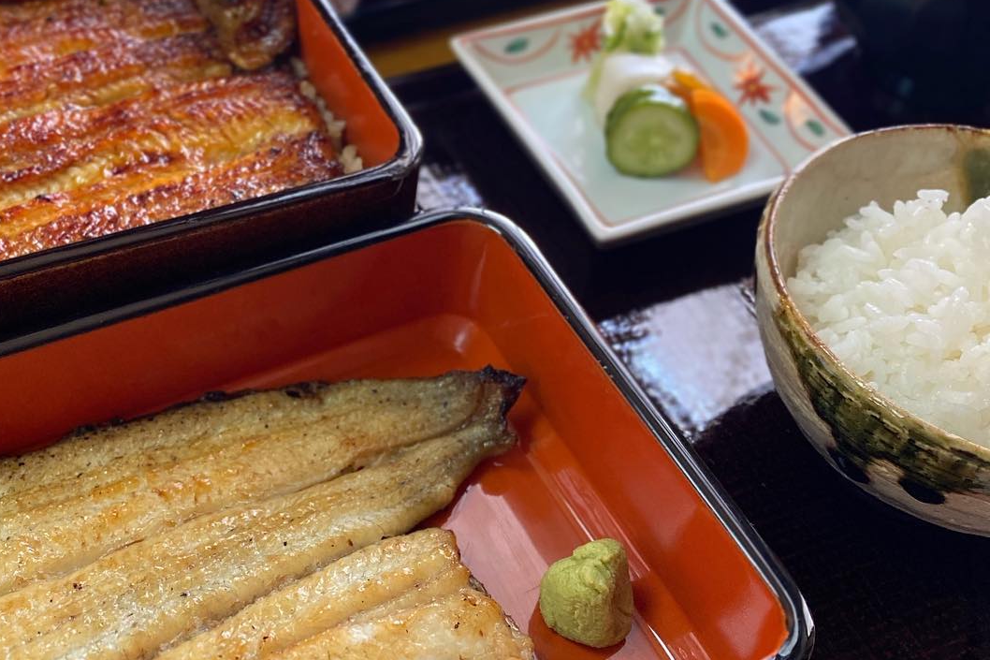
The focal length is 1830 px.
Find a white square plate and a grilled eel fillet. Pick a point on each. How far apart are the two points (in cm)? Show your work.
White square plate: at (574, 130), depth ≈ 50.6 cm
Grilled eel fillet: at (34, 121), depth ≈ 45.8 cm
Difference across the image ≈ 14.2 cm
Depth difference = 50.6 - 45.8 = 4.8 cm
Total distance = √(difference across the image² + depth difference²) = √(14.2² + 4.8²) = 15.0 cm
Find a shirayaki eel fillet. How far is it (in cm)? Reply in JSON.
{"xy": [117, 555], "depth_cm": 39.5}
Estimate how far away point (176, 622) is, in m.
0.387
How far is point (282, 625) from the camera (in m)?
0.385
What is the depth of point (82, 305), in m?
0.422
